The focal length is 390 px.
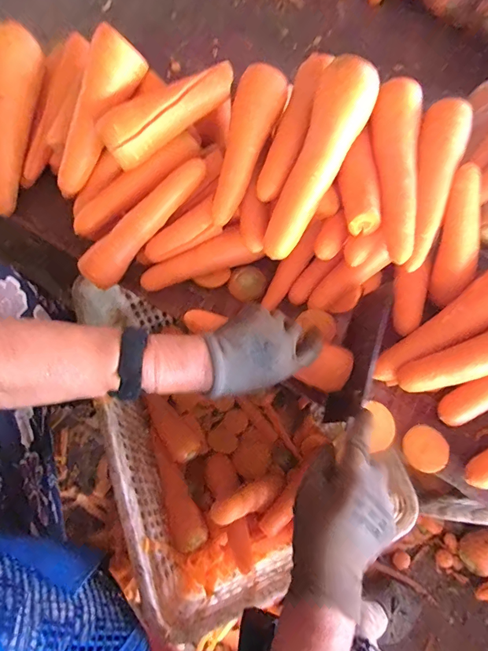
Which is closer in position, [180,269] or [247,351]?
[247,351]

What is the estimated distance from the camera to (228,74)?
473mm

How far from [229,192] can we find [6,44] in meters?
0.36

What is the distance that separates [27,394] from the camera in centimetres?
34.7

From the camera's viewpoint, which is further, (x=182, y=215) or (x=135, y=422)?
(x=135, y=422)

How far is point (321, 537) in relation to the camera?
0.34 metres

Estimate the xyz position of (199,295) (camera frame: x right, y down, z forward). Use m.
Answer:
(-0.062, -0.041, 0.545)

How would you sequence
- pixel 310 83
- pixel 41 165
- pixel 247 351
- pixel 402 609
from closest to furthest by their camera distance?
pixel 247 351, pixel 310 83, pixel 41 165, pixel 402 609

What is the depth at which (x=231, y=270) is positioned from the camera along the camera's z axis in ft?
1.78

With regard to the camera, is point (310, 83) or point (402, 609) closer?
point (310, 83)

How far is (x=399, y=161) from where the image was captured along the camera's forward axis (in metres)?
0.44

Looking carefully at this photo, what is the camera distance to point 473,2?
0.75 meters

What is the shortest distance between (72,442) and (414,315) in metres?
0.67

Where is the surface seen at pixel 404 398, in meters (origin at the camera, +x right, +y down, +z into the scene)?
(0.206, 0.094, 0.505)

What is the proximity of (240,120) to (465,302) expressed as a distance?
0.35 meters

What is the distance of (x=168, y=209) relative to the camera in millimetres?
504

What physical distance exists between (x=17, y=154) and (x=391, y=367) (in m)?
0.58

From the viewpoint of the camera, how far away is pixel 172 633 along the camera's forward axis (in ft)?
1.44

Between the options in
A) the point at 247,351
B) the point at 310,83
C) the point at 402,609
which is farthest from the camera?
the point at 402,609

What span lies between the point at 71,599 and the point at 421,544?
2.193 feet

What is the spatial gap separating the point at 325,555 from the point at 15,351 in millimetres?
310

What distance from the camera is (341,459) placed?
0.37 m

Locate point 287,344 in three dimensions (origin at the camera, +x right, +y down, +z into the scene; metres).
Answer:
(0.047, 0.021, 0.432)
